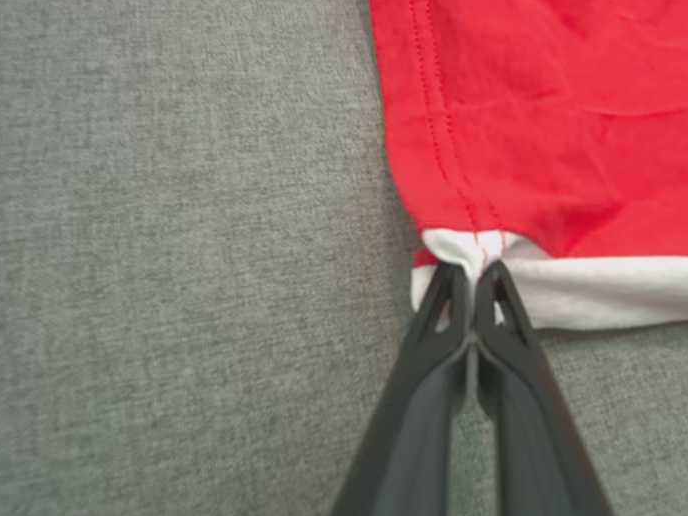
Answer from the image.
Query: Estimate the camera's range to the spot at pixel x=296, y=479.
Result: 9.8 centimeters
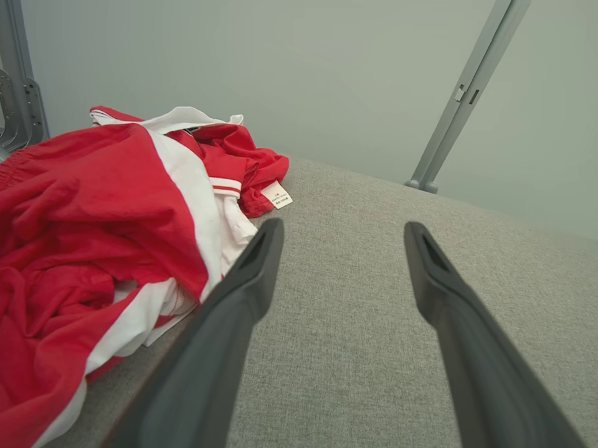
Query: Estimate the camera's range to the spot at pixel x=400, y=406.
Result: 18.6 centimeters
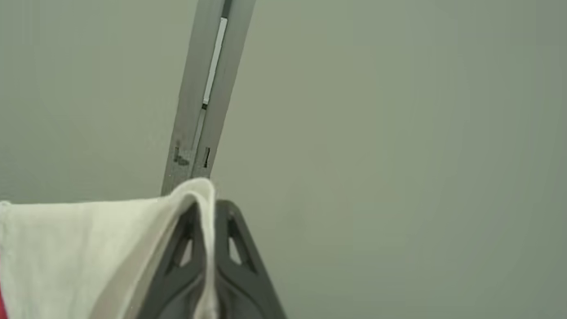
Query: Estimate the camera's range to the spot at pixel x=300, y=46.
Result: 43.8 centimeters
